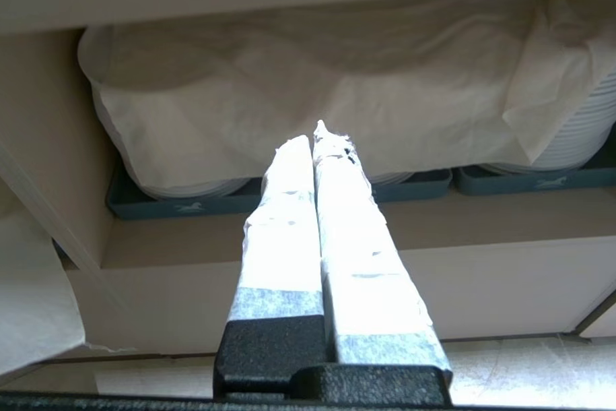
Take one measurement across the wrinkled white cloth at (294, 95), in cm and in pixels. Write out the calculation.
Real size ≈ 61.2 cm
Opposite edges: (98, 113), (612, 68)
Size in pixels = √((612 - 98)² + (113 - 68)²) = 516 px
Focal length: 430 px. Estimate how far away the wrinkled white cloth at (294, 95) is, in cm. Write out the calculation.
Distance from the camera = focal length · real size / size in pixels = 430 · 61.2 / 516 = 51.0 cm
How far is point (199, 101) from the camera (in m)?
0.522
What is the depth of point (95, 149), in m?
0.651
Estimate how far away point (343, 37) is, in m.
0.540
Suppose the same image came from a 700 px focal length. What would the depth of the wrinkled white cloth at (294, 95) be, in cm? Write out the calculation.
Distance from the camera = focal length · real size / size in pixels = 700 · 61.2 / 516 = 83.0 cm
